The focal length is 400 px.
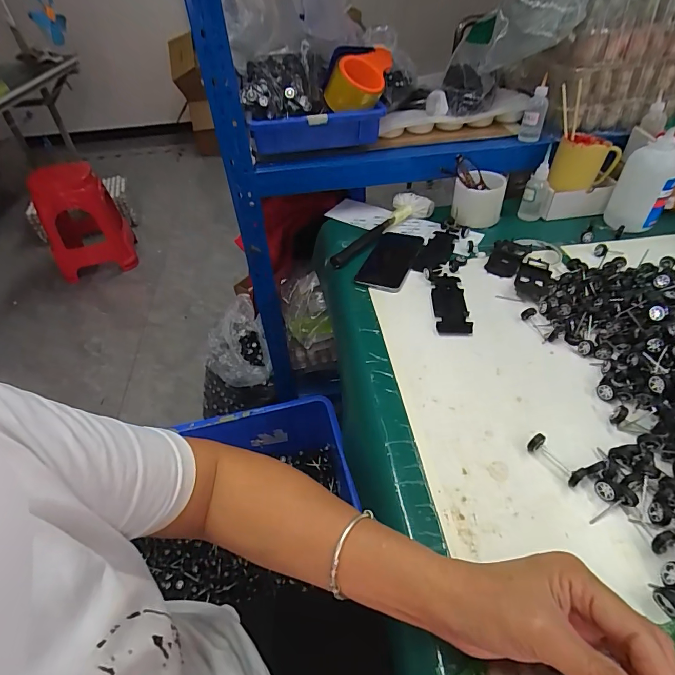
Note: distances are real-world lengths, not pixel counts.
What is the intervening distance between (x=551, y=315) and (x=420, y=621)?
42.6 cm

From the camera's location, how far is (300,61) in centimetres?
69.8

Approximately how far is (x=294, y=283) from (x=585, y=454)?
2.247ft

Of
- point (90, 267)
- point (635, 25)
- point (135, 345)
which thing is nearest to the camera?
point (635, 25)

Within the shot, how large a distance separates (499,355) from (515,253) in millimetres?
227

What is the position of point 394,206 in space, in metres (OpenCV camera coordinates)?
(0.112, -0.257, 0.787)

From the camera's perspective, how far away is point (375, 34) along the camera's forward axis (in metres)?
0.790

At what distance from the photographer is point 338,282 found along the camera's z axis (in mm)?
746

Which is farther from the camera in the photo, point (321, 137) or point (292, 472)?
point (321, 137)

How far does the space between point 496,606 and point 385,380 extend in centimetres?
27.9

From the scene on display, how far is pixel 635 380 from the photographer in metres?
0.453

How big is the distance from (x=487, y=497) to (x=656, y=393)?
0.213m

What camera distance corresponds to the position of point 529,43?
0.674 m

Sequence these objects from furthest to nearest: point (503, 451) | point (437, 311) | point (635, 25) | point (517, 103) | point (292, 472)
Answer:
point (517, 103) → point (635, 25) → point (437, 311) → point (503, 451) → point (292, 472)

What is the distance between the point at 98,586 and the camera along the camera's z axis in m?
0.213

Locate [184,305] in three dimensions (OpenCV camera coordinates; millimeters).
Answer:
(-733, -154, 1920)

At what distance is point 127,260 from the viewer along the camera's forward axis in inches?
85.01

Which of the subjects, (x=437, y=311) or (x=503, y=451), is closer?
(x=503, y=451)

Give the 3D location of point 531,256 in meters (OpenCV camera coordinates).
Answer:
(0.307, -0.129, 0.635)

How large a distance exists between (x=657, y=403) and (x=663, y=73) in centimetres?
66.5

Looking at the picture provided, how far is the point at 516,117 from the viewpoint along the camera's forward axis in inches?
31.46

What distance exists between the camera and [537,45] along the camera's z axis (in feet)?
2.225

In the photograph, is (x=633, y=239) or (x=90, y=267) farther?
(x=90, y=267)
